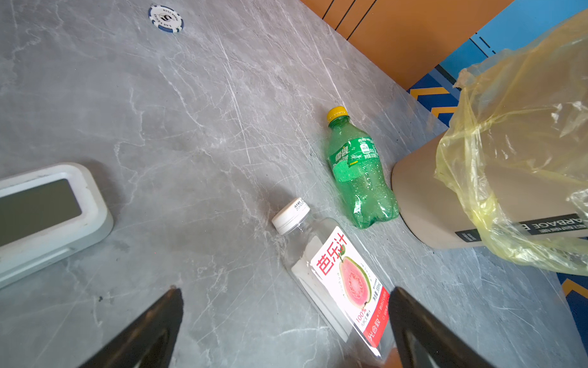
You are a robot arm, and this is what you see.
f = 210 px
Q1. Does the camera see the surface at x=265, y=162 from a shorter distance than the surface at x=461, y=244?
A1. Yes

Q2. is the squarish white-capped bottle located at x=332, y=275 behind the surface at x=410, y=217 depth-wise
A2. No

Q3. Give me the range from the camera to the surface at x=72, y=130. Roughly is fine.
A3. About 179 mm

